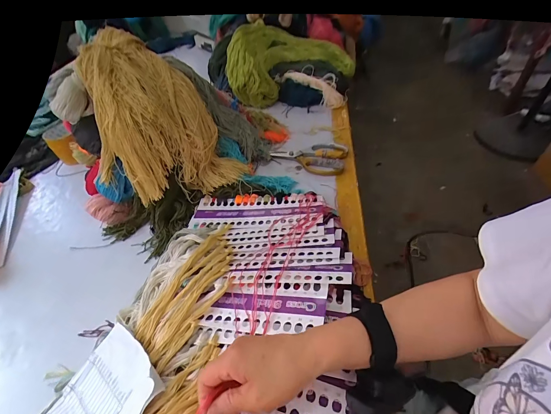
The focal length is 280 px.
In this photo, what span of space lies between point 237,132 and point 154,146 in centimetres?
20.8

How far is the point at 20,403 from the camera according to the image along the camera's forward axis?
15.03 inches

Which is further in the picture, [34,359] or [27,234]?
[27,234]

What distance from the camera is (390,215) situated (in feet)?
4.54

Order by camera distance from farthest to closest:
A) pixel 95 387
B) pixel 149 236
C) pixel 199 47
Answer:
pixel 199 47 > pixel 149 236 > pixel 95 387

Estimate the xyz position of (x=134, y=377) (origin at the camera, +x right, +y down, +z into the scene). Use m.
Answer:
(-0.162, 0.196, 0.327)

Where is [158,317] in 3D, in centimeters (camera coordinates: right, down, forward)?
(-15.7, 14.9, 38.1)

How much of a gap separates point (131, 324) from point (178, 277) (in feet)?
0.30

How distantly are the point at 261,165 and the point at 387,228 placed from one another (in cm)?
86.3

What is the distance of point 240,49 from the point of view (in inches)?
34.20

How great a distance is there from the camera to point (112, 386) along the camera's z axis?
0.34 m

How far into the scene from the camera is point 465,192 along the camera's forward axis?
1577mm

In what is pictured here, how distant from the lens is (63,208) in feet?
2.10

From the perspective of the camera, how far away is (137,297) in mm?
448

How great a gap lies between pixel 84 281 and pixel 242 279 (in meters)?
0.31

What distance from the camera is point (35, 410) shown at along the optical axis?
369 mm

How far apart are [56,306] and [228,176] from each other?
1.206ft

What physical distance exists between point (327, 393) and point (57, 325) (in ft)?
1.40

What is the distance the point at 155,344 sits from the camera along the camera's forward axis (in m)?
0.36

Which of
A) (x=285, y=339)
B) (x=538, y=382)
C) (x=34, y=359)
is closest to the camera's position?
(x=538, y=382)

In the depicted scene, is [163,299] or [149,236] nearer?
[163,299]

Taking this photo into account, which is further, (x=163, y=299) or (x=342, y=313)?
(x=163, y=299)

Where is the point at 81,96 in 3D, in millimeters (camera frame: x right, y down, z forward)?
(-338, -192, 496)
